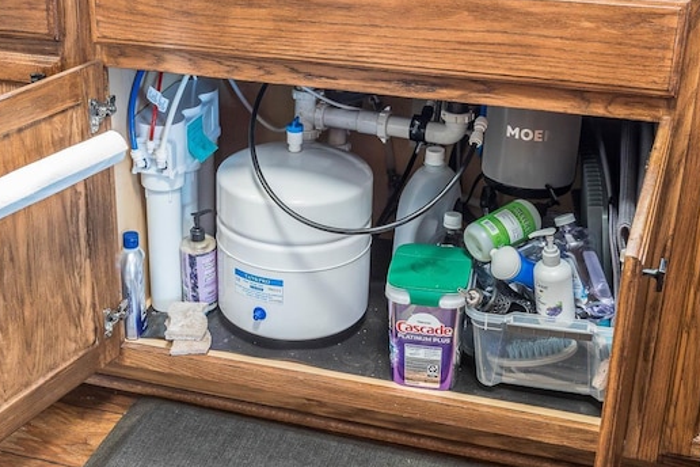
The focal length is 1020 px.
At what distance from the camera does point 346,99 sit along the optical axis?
1793 mm

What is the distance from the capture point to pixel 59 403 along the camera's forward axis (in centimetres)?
175

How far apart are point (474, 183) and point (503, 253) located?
1.10 feet

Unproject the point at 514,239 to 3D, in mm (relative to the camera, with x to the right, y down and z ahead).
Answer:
(260, 10, 1613)

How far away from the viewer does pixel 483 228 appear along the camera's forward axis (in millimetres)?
1598

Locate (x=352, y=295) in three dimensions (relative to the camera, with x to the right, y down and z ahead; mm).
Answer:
(3, 103, 1698)

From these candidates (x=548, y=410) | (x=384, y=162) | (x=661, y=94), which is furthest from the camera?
(x=384, y=162)

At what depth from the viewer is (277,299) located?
5.43 ft

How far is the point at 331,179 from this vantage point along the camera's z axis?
1651mm

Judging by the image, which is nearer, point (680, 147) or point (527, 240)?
point (680, 147)

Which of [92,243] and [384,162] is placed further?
[384,162]

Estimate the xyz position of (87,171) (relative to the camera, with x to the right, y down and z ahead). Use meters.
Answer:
(-0.34, -0.08, 1.32)

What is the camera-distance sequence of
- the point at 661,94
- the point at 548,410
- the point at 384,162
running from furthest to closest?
the point at 384,162 > the point at 548,410 > the point at 661,94

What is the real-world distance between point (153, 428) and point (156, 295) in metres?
0.23

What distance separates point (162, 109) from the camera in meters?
1.61

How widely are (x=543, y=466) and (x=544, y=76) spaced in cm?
63

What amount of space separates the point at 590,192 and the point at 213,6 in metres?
0.70

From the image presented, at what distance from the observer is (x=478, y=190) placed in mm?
1926

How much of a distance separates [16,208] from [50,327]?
324mm

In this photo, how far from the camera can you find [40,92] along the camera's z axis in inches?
52.6

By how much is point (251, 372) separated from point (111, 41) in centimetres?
55

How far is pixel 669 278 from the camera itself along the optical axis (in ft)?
4.54

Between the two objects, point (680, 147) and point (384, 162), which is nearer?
point (680, 147)
